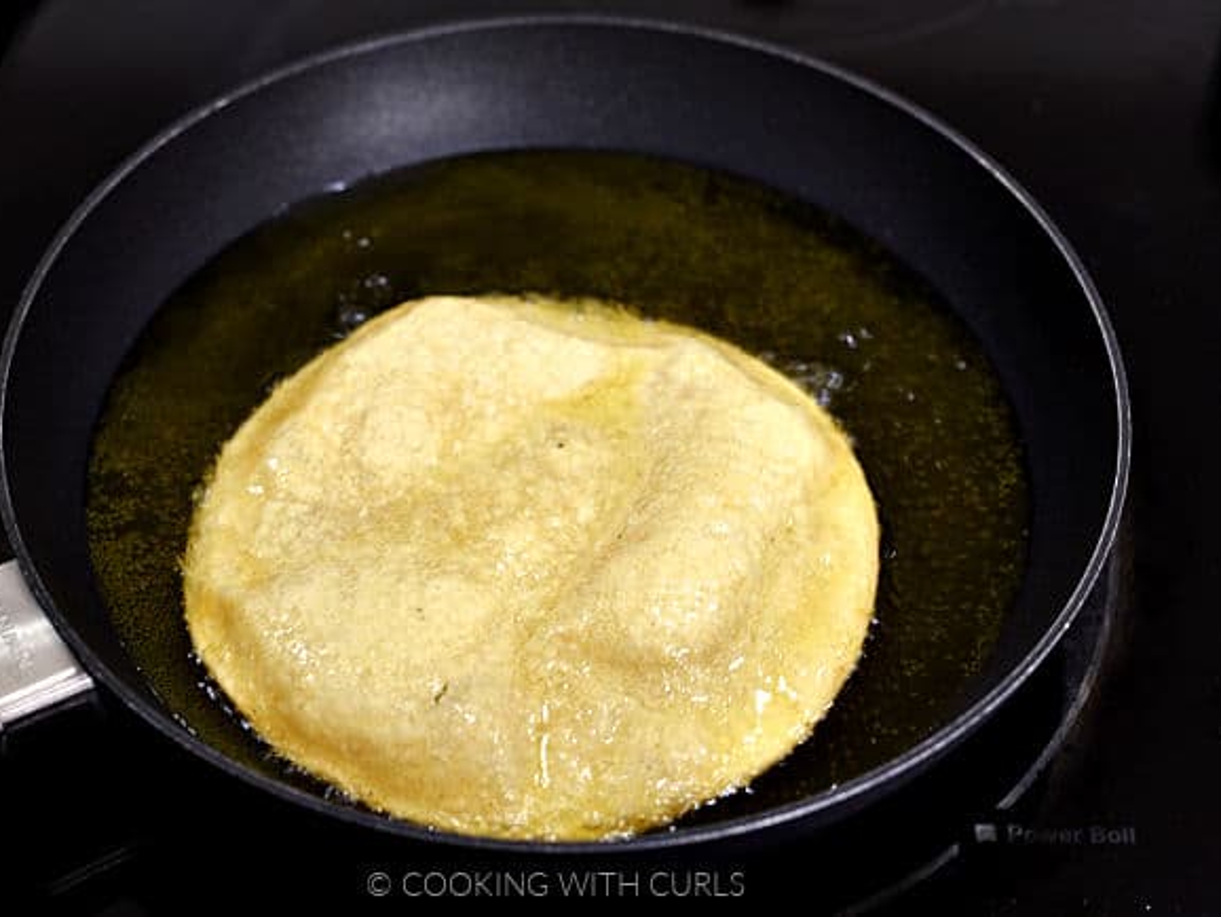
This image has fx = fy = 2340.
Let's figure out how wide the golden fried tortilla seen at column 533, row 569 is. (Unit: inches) about 6.4 in
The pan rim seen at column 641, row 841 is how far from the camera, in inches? about 18.5 in
